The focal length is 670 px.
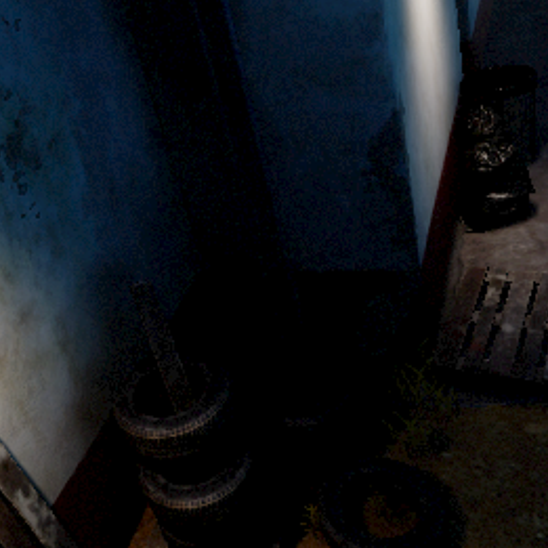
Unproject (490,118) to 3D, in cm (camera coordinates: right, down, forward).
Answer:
(189, -146, 670)

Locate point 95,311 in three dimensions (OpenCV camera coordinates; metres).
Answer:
(-1.11, 0.23, 4.02)

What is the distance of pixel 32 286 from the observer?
346 cm

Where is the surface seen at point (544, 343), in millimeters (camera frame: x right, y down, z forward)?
(1799, 454, 5320)

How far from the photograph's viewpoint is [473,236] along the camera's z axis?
6.58 meters

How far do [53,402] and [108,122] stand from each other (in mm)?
1762

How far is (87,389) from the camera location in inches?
155

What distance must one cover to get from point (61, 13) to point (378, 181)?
7.49ft

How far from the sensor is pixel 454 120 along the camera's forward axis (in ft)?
22.7

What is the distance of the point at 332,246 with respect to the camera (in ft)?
16.4

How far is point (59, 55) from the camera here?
3.64m

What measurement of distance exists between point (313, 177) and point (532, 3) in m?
8.77

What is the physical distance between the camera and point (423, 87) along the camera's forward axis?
524 centimetres

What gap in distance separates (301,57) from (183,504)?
2707 mm

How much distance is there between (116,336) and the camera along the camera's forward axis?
424cm

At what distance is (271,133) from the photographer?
4590 millimetres

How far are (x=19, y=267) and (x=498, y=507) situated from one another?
2.99m

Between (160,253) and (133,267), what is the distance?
39cm
